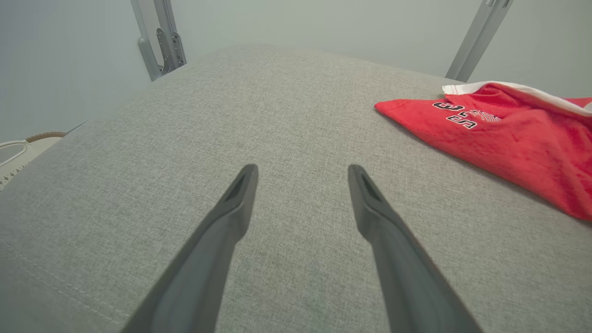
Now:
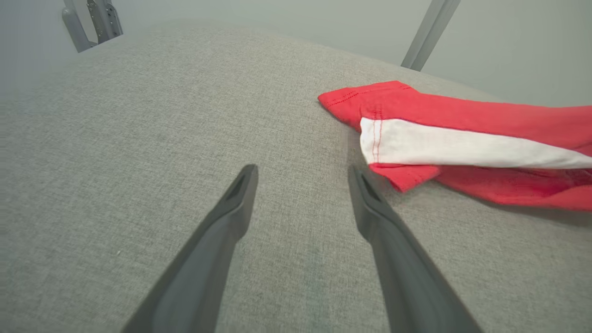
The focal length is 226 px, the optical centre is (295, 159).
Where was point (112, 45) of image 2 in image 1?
[190, 69]
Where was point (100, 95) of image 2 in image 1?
[188, 111]
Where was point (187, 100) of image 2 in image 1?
[256, 114]
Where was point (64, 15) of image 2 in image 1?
[139, 43]
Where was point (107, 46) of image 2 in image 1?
[186, 69]
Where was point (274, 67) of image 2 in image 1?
[325, 84]
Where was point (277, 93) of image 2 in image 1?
[331, 107]
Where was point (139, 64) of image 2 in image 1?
[215, 85]
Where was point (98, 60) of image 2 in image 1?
[182, 82]
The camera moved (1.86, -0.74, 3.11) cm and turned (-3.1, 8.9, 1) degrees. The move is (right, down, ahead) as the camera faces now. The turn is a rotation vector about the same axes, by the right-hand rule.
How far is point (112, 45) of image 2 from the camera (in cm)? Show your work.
Same point in image 1: (190, 69)
Lens distortion: too large to triangulate
Depth ≈ 28.1 cm
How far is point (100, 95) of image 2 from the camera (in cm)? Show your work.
Same point in image 1: (188, 111)
Lens distortion: too large to triangulate
Depth ≈ 20.4 cm
